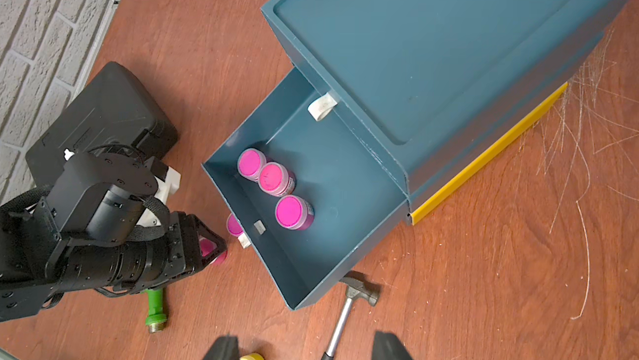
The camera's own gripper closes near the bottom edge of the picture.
### Robot, is the hammer at 358,291 under 0.1 meters from your finger tips?
no

